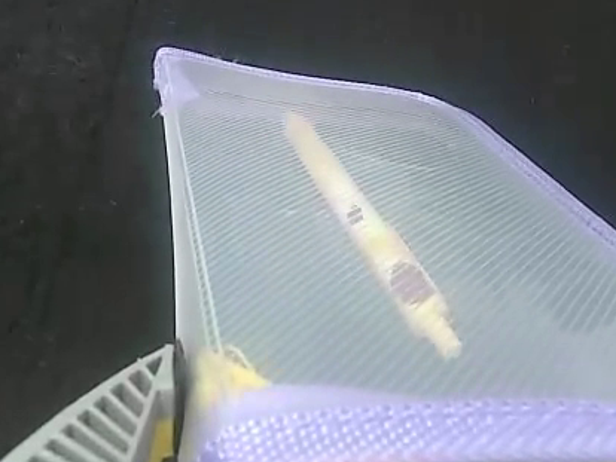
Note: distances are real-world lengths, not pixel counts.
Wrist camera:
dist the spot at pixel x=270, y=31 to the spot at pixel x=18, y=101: 13.1 cm
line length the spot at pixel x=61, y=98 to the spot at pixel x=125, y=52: 4.0 cm
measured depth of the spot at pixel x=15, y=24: 32.2 cm
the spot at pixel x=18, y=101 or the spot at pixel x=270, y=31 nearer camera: The spot at pixel x=18, y=101
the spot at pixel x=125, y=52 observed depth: 33.2 cm
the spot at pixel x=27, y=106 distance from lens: 30.9 cm
